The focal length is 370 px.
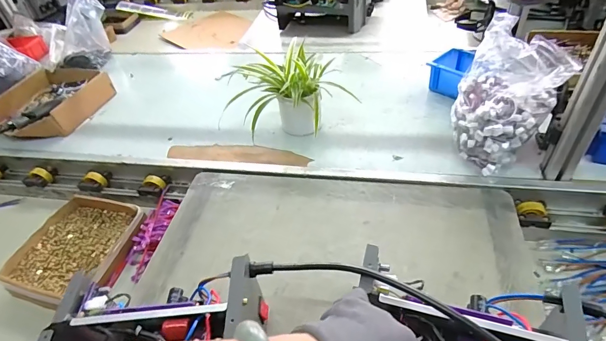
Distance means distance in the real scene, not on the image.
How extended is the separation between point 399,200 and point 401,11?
35.25 inches

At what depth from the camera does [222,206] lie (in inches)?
27.35

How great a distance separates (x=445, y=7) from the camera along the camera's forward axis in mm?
1417

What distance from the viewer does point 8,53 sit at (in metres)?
1.003

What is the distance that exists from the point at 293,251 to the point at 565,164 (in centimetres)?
48.3

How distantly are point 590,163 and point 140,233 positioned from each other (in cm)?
84.8

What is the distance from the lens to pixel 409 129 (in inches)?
30.91

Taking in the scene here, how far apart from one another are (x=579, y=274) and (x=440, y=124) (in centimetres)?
35.7

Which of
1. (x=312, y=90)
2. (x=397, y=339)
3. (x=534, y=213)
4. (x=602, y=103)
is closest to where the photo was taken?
(x=397, y=339)

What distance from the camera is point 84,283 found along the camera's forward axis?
438mm

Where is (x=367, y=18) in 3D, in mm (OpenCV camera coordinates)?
(215, -509, 1244)

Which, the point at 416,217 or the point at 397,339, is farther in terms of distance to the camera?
the point at 416,217

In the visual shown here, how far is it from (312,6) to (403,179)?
29.96 inches

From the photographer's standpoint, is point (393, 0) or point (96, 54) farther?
point (393, 0)

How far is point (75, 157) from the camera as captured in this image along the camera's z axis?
0.885 m

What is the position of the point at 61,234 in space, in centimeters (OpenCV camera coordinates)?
(-48.4, 12.8, 74.6)

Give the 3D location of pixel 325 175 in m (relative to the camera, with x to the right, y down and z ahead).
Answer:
(0.043, 0.010, 0.718)

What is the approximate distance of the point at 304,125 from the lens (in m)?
0.780

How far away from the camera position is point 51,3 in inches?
61.35

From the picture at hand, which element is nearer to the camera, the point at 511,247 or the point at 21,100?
the point at 511,247

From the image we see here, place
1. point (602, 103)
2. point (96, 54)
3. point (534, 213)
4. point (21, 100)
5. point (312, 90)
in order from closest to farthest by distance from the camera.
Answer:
point (602, 103) → point (534, 213) → point (312, 90) → point (21, 100) → point (96, 54)

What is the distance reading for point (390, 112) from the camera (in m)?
0.848

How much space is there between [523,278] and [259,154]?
20.40 inches
